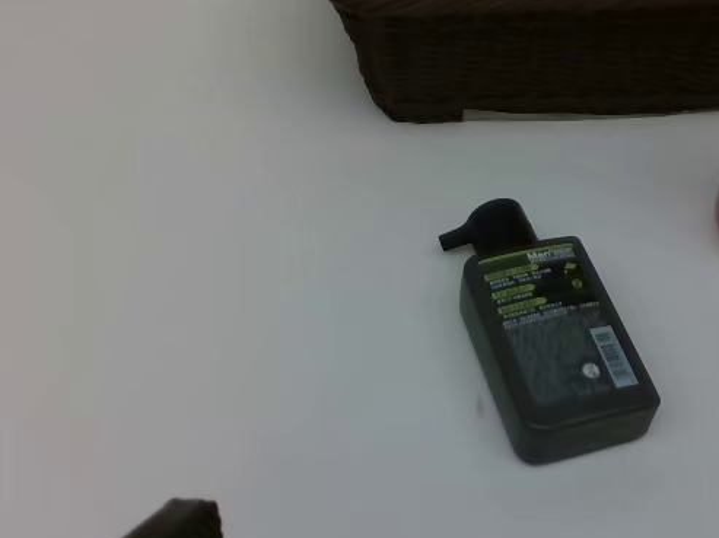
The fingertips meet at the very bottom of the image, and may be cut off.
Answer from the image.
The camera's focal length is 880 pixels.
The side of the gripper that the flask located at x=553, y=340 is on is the right.
